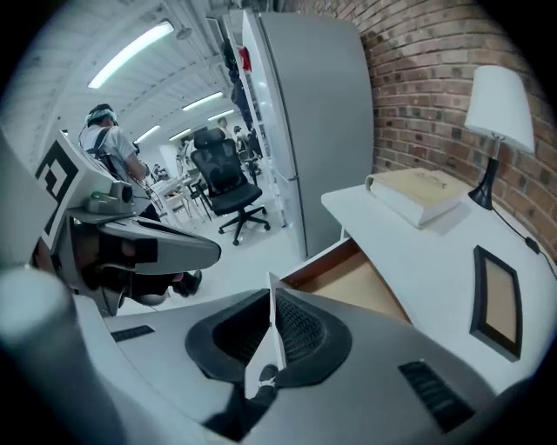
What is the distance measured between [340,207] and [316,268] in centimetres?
22.9

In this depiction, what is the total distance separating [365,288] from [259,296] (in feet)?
1.244

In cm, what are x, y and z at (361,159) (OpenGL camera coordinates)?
(47.9, 36.2, -63.2)

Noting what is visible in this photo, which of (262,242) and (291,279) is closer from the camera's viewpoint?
(291,279)

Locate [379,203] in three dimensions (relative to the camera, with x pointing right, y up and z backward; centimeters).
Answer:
(22.2, 4.2, -24.3)

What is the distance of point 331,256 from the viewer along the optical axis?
386mm

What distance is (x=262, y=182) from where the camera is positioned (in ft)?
8.765

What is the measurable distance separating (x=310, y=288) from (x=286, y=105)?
0.725 meters

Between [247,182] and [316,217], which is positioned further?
[247,182]

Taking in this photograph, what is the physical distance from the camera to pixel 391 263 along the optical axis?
5.72 inches

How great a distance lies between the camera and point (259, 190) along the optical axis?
124.4cm

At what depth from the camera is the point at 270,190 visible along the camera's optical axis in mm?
2253

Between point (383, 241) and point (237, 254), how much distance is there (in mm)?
1265

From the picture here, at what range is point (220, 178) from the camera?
1405 mm

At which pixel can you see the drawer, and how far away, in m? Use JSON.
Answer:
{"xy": [353, 282], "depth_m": 0.353}

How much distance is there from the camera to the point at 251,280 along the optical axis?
39.61 inches

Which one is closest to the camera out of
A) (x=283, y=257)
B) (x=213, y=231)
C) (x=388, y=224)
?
(x=388, y=224)

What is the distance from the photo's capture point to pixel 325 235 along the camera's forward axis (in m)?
0.907
